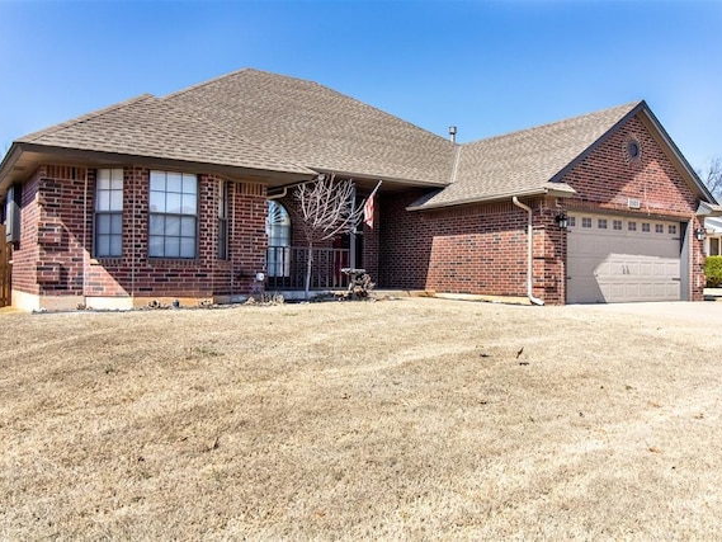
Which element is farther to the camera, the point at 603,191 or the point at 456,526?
the point at 603,191

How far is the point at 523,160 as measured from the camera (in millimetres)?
15010

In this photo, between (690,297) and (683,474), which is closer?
(683,474)

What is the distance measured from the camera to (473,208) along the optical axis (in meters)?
14.6

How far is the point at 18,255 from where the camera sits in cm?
1255

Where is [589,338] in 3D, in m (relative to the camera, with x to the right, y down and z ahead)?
(3.27, 0.96, 8.12)

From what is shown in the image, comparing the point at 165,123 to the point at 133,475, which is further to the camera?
the point at 165,123

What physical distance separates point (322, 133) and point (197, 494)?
13.4m

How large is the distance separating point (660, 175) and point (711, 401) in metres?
11.6

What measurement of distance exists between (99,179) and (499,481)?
958 cm

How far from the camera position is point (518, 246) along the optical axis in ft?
44.1

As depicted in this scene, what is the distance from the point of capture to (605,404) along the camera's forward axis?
5.40 meters

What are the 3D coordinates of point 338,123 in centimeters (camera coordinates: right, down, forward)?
(-67, -436, 1680)

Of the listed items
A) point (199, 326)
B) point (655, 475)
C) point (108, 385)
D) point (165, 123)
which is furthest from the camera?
point (165, 123)

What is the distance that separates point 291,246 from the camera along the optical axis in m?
14.2

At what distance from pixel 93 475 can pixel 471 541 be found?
7.80 ft

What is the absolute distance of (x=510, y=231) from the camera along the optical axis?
13.6 metres

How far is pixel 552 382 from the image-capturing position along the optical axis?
594 centimetres

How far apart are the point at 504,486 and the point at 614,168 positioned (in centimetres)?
1278

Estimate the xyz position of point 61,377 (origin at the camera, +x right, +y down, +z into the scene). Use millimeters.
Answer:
(-2839, 1010, 5386)

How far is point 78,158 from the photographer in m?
9.98

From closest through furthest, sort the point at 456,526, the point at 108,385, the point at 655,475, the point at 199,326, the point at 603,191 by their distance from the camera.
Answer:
1. the point at 456,526
2. the point at 655,475
3. the point at 108,385
4. the point at 199,326
5. the point at 603,191

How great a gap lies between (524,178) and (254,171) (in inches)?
256
